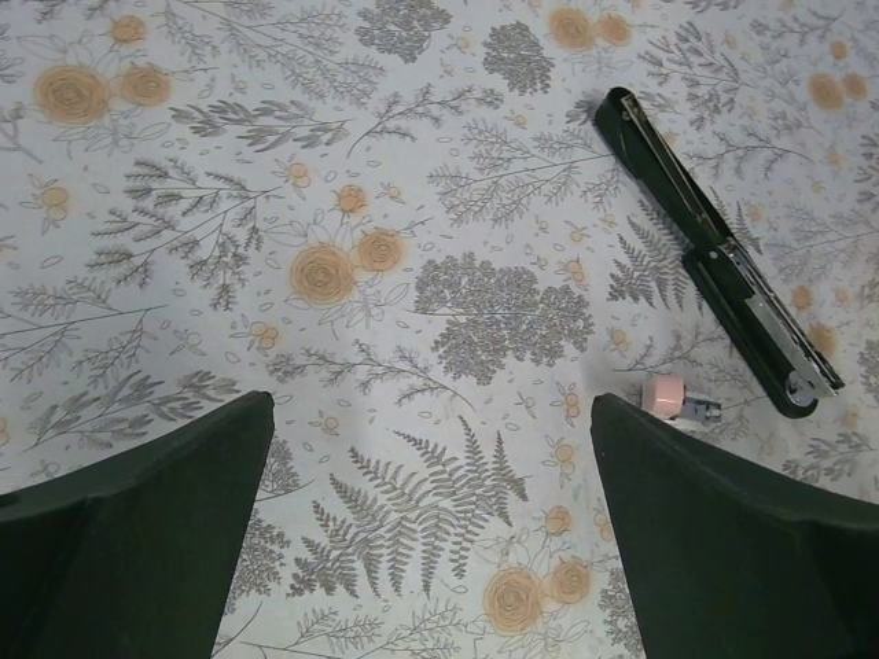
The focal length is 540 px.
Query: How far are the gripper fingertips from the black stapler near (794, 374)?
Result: 376 mm
